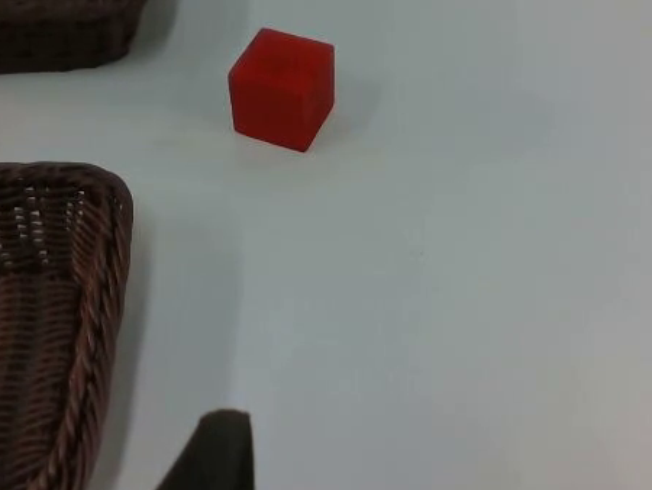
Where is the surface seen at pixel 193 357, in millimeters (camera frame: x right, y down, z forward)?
(-67, 57, 448)

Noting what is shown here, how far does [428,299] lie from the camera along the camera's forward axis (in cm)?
46.8

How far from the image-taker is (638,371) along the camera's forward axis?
17.27 inches

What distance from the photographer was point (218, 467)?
0.310 ft

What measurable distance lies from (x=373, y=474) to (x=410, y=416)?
35 mm

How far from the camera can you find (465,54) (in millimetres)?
595

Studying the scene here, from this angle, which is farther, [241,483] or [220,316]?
[220,316]

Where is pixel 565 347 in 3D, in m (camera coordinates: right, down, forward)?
(0.119, 0.051, 0.448)

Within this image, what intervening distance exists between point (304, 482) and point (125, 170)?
9.03 inches

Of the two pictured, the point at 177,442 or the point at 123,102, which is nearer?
the point at 177,442

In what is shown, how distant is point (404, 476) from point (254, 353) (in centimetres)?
9.8

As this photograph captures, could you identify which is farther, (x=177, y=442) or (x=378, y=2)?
(x=378, y=2)

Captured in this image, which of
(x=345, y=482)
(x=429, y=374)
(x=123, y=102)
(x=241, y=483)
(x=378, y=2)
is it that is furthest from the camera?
(x=378, y=2)

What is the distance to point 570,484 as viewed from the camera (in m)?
0.403

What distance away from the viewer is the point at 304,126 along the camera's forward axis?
525 millimetres

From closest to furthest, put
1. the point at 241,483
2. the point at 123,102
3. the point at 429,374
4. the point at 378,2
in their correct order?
the point at 241,483 → the point at 429,374 → the point at 123,102 → the point at 378,2

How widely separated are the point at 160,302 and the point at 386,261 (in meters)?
0.125

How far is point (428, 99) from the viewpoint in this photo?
568 mm

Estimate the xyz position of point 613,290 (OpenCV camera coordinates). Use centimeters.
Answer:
(14.9, 2.4, 47.0)

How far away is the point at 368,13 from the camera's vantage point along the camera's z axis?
62.5 cm

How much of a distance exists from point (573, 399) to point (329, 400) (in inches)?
4.56

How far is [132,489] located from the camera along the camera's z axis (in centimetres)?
40.4

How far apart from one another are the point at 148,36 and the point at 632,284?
0.359m
